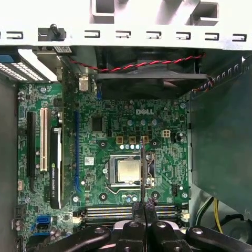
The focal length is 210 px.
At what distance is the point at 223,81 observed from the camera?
218mm

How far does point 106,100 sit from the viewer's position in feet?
1.00

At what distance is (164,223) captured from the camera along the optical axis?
0.12 meters

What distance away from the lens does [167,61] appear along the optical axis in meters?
0.16

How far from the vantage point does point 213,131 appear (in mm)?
243

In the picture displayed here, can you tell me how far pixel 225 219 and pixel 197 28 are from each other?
28.8 centimetres

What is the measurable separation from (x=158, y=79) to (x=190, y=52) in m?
0.03

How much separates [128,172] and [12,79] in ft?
0.67

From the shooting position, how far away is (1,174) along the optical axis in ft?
0.84

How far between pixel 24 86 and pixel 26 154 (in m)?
0.10

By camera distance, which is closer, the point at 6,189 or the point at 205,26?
the point at 205,26

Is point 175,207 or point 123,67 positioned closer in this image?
point 123,67

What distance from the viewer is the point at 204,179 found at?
0.27 meters

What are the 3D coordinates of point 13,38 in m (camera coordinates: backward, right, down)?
(-0.147, -0.078, -0.061)

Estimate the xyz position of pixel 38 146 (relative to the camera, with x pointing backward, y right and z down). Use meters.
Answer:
(-0.293, -0.123, 0.028)

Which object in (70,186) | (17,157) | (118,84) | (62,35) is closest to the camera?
(62,35)

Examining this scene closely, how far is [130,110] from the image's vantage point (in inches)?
12.07
